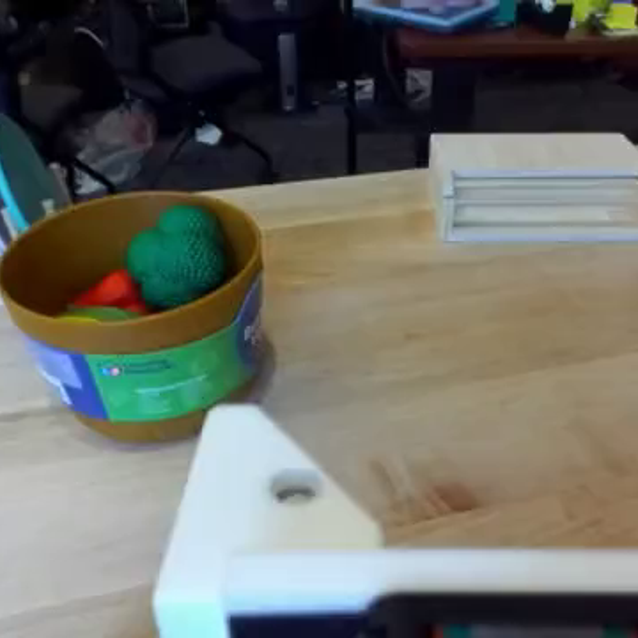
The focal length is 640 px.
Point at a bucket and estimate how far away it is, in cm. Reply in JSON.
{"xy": [144, 371], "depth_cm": 32.8}
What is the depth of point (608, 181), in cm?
55.4
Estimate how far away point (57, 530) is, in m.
0.33
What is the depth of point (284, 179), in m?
2.66
